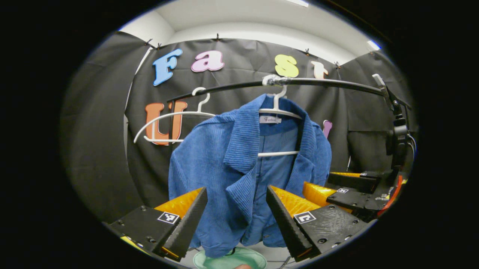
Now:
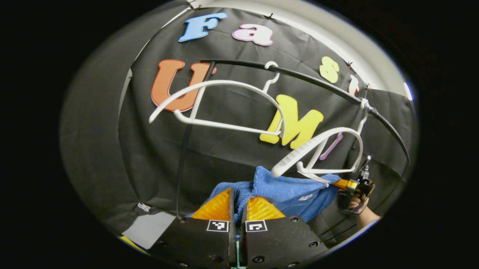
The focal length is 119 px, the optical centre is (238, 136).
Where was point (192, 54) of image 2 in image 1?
[167, 95]
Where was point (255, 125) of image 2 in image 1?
hidden
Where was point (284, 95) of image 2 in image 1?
hidden
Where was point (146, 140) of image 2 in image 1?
[151, 170]
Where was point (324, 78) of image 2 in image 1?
[283, 76]
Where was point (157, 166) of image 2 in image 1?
[166, 192]
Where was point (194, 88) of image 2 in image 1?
[149, 124]
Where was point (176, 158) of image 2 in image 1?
hidden
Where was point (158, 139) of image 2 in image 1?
[160, 168]
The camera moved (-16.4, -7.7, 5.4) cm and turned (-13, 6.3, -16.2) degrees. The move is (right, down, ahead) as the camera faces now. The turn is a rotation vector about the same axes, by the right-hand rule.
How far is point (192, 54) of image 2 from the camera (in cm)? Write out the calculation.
In image 1: (167, 95)
Lens distortion: too large to triangulate
Depth ≈ 40.7 cm
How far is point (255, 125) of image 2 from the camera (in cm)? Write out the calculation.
In image 1: hidden, so can't triangulate
Depth ≈ 56.4 cm
